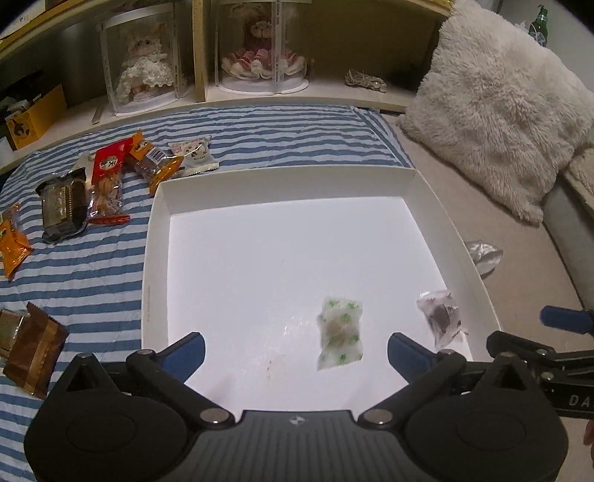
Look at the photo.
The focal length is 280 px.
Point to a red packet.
(108, 174)
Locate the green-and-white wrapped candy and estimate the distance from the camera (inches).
(340, 332), 9.1in
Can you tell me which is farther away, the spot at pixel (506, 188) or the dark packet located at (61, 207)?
the spot at pixel (506, 188)
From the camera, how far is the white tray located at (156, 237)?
9.6in
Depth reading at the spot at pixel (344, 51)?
22.5in
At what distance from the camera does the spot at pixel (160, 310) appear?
9.0in
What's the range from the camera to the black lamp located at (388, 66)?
I can't see the black lamp here.
